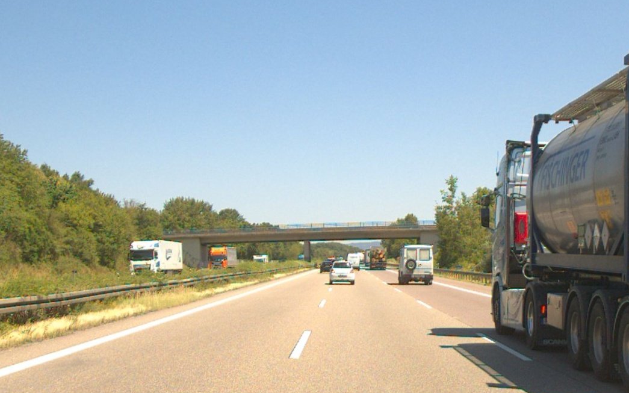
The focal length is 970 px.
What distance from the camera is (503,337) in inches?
786

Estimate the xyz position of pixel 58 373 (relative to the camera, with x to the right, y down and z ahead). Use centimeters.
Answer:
(-360, 238, 1379)

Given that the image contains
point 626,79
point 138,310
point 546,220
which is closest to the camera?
point 626,79

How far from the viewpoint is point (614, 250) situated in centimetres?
1210

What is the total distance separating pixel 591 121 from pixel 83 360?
8.69m

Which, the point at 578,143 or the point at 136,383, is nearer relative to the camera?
the point at 136,383

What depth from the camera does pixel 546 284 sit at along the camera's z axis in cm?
1937

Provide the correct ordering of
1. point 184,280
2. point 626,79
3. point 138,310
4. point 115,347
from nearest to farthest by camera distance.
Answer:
point 626,79, point 115,347, point 138,310, point 184,280

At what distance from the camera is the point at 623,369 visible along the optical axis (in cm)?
1173

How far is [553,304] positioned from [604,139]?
3.78 m

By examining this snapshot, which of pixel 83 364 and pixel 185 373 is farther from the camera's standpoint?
pixel 83 364

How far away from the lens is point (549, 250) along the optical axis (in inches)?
635

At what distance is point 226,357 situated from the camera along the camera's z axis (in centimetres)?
1584

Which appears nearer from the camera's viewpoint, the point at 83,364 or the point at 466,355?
the point at 83,364

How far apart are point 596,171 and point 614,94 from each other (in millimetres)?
2013

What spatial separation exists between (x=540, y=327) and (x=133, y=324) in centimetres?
1163

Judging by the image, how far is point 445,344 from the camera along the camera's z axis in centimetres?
1836

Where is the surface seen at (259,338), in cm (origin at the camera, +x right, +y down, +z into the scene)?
(-111, 274, 1966)

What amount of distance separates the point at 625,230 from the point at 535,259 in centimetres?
755

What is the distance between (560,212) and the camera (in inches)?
603

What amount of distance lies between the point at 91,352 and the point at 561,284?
9303 millimetres

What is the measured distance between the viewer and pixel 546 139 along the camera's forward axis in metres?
16.2

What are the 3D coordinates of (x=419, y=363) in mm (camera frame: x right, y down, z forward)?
(1634, 2468, 14920)
